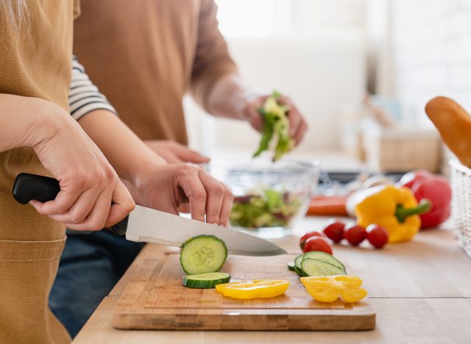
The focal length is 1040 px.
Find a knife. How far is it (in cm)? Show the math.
Pixel: (151, 222)
Edge pixels: (15, 187), (284, 253)
Size in the image = sqrt((284 - 15)^2 + (253 - 187)^2) = 277 px
Physical size ≈ 35.3 cm
Depth = focal length * physical size / size in the image = 1040 * 35.3 / 277 = 132.5 cm
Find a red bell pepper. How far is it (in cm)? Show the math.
Pixel: (430, 193)
Edge pixels: (416, 170), (444, 220)
Size in the image = sqrt((444 - 416)^2 + (220 - 170)^2) = 57 px
Physical size ≈ 9.5 cm
Depth = focal length * physical size / size in the image = 1040 * 9.5 / 57 = 173.3 cm
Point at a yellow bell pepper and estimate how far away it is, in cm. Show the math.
Pixel: (391, 211)
Edge pixels: (357, 201), (419, 219)
Size in the image = sqrt((419 - 357)^2 + (219 - 201)^2) = 65 px
Physical size ≈ 10.3 cm
Depth = focal length * physical size / size in the image = 1040 * 10.3 / 65 = 164.8 cm
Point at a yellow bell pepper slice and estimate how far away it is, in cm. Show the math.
Pixel: (254, 289)
Edge pixels: (217, 290), (288, 286)
Size in the image = sqrt((288 - 217)^2 + (290 - 286)^2) = 71 px
Physical size ≈ 8.4 cm
Depth = focal length * physical size / size in the image = 1040 * 8.4 / 71 = 123.0 cm
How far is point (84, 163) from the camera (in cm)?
116.0
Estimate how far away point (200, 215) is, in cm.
136.0
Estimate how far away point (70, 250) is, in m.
1.59
